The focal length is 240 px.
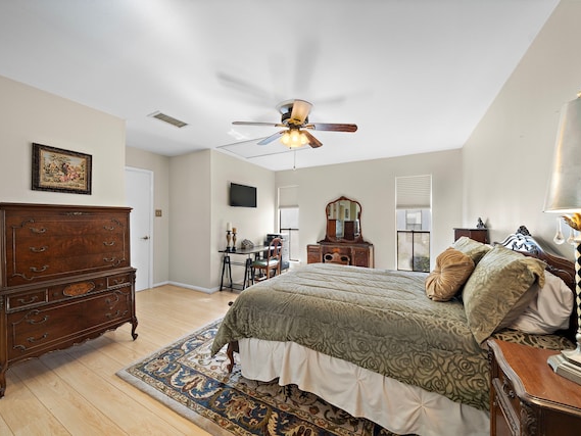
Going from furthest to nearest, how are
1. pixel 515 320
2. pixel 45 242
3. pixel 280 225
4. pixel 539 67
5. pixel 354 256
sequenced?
pixel 280 225 > pixel 354 256 > pixel 45 242 > pixel 539 67 > pixel 515 320

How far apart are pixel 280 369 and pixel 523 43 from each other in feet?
9.53

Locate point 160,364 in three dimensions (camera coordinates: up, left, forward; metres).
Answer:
(-1.32, 1.16, 2.23)

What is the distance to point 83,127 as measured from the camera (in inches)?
106

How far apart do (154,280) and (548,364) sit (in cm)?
509

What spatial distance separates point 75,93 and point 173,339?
2711mm

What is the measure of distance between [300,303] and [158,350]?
1.69 meters

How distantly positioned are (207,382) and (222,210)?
2978mm

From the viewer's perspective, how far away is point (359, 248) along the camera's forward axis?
4672mm

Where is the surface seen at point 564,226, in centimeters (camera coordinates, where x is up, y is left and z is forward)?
(-5, -153, 128)

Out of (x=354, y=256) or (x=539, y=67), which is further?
(x=354, y=256)

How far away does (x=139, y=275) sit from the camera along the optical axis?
434cm

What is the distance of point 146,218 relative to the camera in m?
4.41

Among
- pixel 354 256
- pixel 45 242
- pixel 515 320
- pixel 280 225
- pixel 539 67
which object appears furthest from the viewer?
pixel 280 225

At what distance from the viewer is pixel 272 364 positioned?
1822mm

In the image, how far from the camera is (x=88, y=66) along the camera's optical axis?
2.06m

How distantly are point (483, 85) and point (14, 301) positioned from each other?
4.32 metres

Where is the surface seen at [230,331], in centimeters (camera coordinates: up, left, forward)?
(-92, 48, 198)

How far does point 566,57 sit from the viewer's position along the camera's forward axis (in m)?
1.29

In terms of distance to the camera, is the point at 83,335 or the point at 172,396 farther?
the point at 83,335

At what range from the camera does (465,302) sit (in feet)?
4.62

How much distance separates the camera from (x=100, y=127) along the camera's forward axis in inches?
112

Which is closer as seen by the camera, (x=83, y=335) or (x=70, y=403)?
(x=70, y=403)
